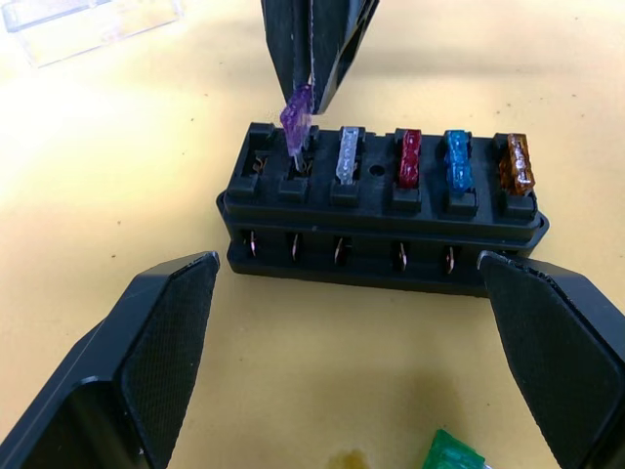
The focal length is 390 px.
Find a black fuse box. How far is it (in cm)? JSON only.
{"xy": [303, 225], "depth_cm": 11.5}
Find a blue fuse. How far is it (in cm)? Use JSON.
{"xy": [456, 139], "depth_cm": 11.2}
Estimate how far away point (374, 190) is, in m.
0.11
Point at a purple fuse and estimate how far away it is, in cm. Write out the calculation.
Location: (296, 119)
Endpoints: (295, 90), (295, 166)
Size in pixels = 166 - 90 = 76 px
Actual size ≈ 2.2 cm
Distance from the camera = focal length × actual size / size in pixels = 390 × 2.2 / 76 = 11.3 cm
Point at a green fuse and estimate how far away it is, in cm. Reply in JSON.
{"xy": [450, 453], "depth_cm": 9.3}
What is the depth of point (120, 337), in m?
0.06
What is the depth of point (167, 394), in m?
0.07
